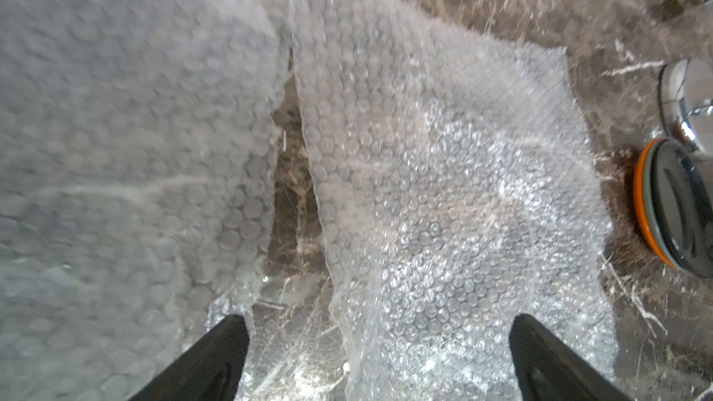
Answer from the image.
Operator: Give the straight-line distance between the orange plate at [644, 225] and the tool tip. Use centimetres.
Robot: 36.8 cm.
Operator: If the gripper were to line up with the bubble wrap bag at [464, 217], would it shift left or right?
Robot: Right.
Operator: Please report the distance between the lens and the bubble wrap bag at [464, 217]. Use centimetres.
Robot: 22.5 cm.
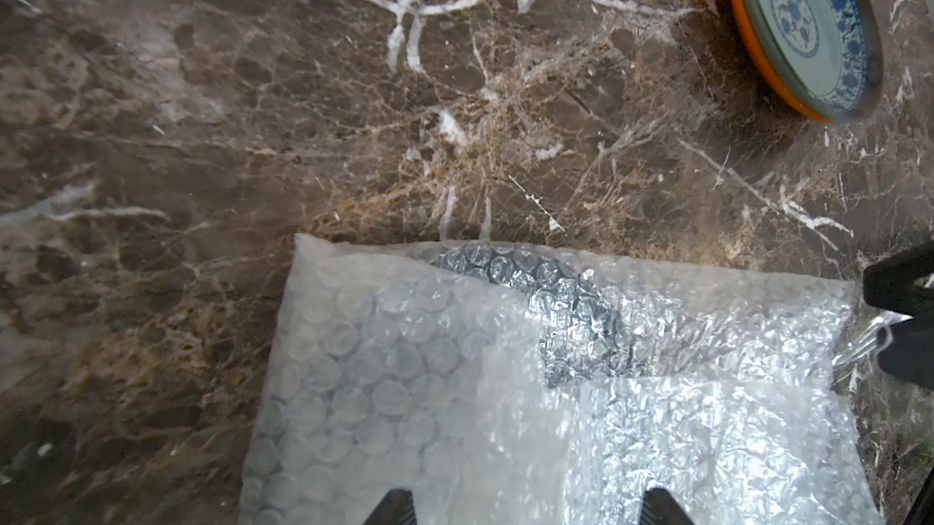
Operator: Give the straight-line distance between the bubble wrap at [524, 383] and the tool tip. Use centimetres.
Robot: 3.9 cm.
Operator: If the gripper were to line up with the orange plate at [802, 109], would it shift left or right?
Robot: Right.
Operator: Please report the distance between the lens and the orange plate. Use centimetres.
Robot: 25.0 cm.
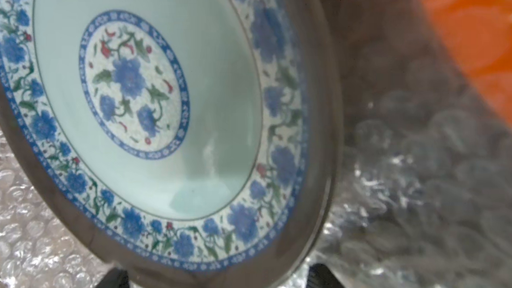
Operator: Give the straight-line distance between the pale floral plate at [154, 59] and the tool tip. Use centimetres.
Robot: 7.1 cm.
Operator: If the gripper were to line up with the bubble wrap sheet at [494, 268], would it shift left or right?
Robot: Right.
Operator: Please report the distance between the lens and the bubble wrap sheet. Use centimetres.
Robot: 7.5 cm.
